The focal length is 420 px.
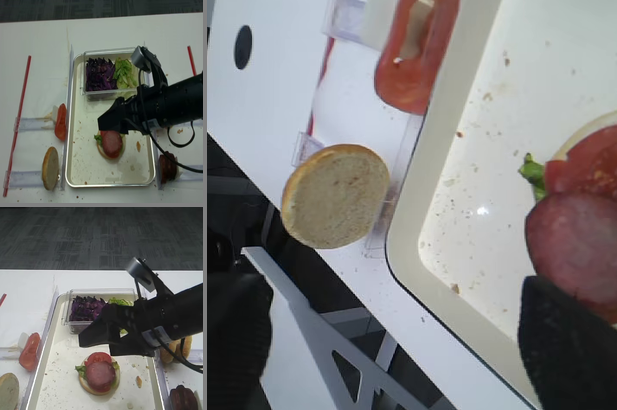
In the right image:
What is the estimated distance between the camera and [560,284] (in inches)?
7.63

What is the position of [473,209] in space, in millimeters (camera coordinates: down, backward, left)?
(2, -273, -39)

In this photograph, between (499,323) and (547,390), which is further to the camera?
(499,323)

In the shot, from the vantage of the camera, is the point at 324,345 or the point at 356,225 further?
the point at 324,345

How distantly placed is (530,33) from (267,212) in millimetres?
1769

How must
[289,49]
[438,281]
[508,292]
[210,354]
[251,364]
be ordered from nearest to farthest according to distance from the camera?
[210,354] → [251,364] → [508,292] → [438,281] → [289,49]

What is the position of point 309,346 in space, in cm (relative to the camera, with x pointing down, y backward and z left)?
(13.4, -40.3, 9.7)

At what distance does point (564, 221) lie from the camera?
18.9 centimetres

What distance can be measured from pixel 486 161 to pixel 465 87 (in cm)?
5.1

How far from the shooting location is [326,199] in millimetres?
290

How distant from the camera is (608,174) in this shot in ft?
0.610

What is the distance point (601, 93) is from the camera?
21.7 centimetres

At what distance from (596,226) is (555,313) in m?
0.093

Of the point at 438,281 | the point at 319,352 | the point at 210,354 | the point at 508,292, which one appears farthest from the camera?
the point at 319,352

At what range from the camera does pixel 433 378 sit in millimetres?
300

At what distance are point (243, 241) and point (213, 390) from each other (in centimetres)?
207.6

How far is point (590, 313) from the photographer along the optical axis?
98 mm

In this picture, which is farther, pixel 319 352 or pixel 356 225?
pixel 319 352

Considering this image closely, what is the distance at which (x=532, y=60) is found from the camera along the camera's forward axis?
24.3 cm

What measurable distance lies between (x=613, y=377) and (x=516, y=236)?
0.177 m

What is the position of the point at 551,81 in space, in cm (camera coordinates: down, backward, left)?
(-6.8, -23.5, -7.7)

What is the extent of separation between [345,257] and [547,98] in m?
0.220

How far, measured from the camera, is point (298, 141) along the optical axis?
1.384ft
